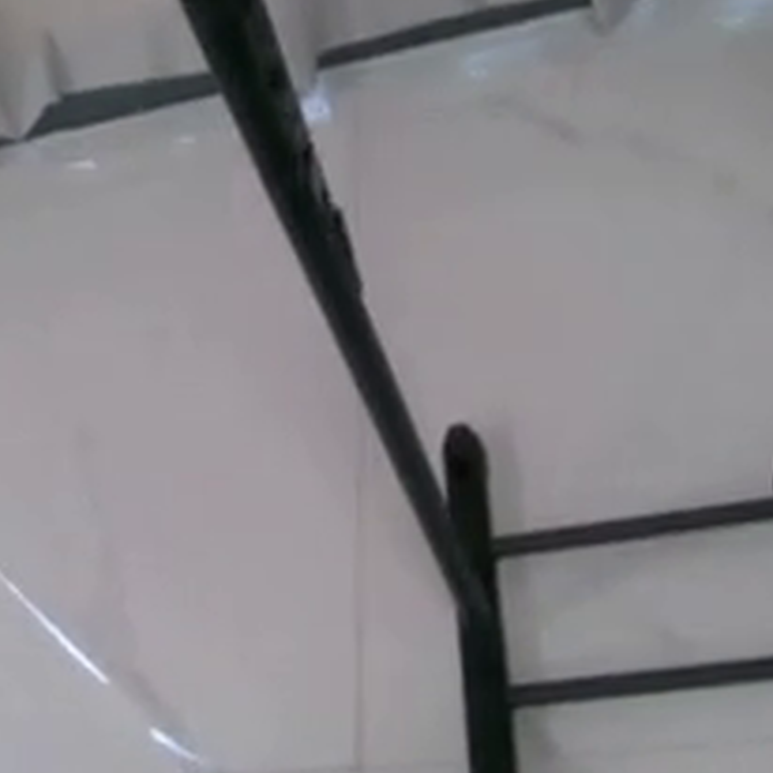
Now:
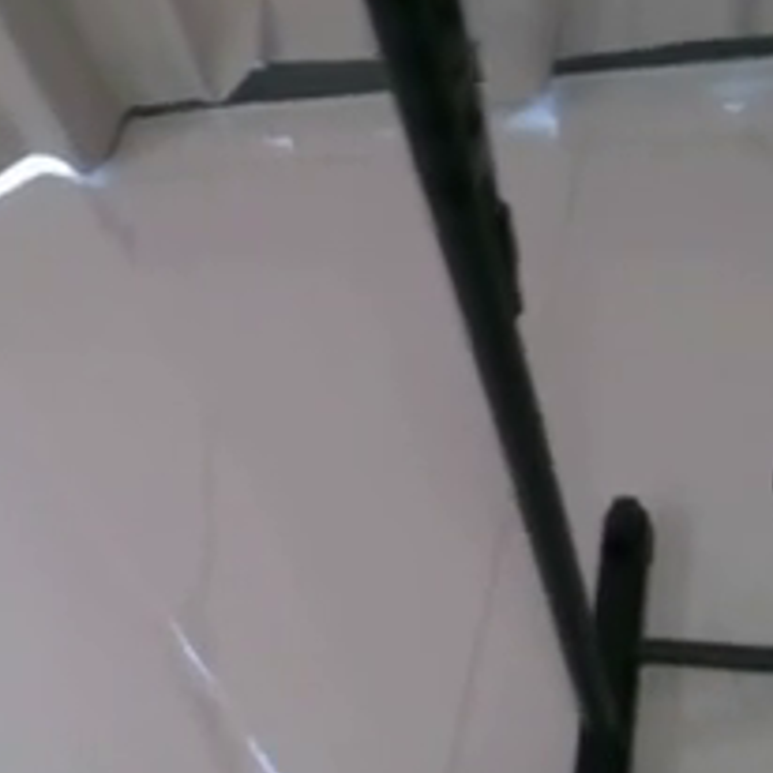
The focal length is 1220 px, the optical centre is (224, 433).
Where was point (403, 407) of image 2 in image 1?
[251, 383]
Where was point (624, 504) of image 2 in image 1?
[458, 431]
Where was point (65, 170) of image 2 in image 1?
out of view
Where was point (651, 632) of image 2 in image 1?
[498, 532]
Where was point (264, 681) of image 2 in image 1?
[183, 644]
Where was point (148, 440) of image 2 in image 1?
[28, 456]
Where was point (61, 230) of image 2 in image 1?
out of view
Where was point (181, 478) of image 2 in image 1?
[67, 484]
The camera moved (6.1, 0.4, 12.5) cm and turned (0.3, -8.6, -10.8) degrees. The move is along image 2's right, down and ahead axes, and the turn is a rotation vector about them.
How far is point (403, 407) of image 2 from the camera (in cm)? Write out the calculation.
In image 1: (251, 383)
Lens distortion: small
Corrected for the turn = (251, 383) rotated by (-0.3, 8.6, 10.8) degrees = (444, 412)
Shift in x = 444 - 403 = 41 px
Pixels from centre = 444 - 224 = 220 px
Depth = (focal length · move right - pixels from centre · move ahead) / shift = (1220 · 6.1 - 220 · 12.5) / 41 = (7442 - 2750) / 41 = 4692 / 41 = 114.4 cm
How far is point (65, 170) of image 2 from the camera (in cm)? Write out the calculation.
In image 1: out of view, so can't triangulate
Estimated depth ≈ 157.0 cm
